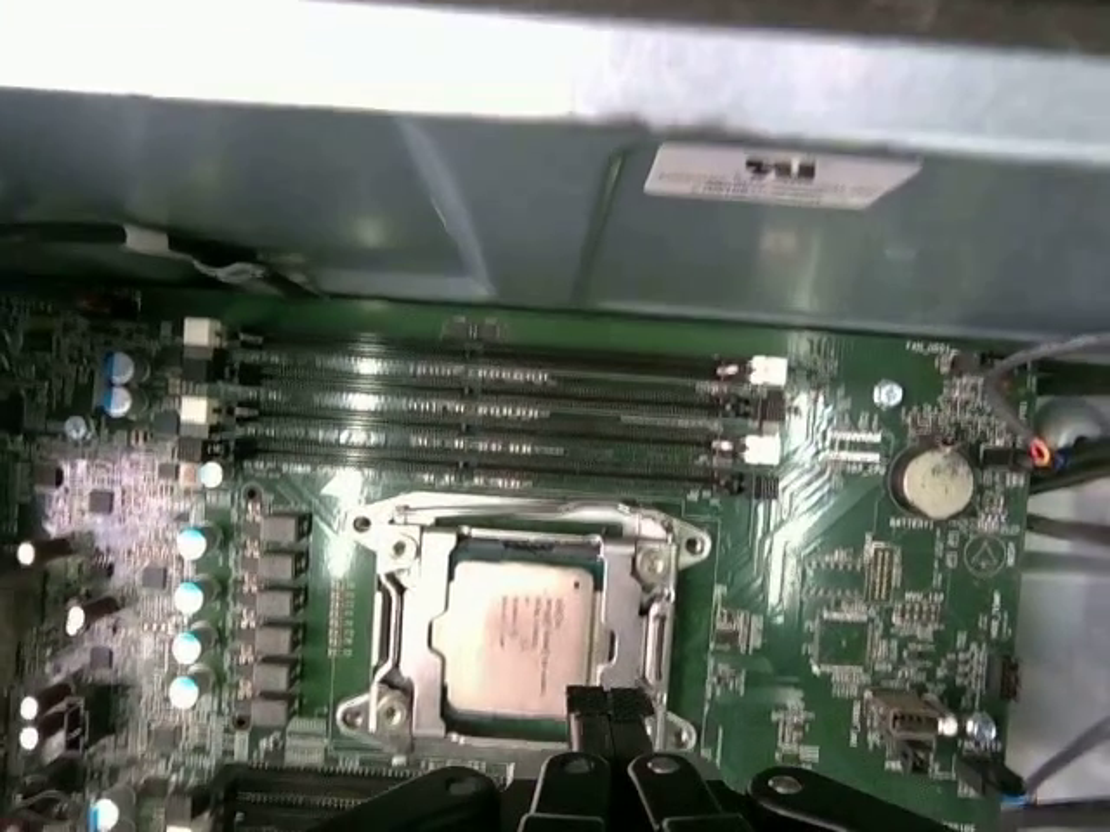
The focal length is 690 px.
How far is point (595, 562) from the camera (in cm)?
19.0
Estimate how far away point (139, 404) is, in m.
0.19
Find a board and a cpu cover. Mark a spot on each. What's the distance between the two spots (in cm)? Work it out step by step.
Board: pixel (868, 607), depth ≈ 19.7 cm
Cpu cover: pixel (410, 600), depth ≈ 18.9 cm
Difference in the image plane ≈ 13.0 cm
Depth difference = 19.7 − 18.9 = 0.8 cm
Distance = √(difference in the image plane² + depth difference²) = √(13.0² + 0.8²) = 13.0 cm
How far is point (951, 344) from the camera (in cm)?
18.8
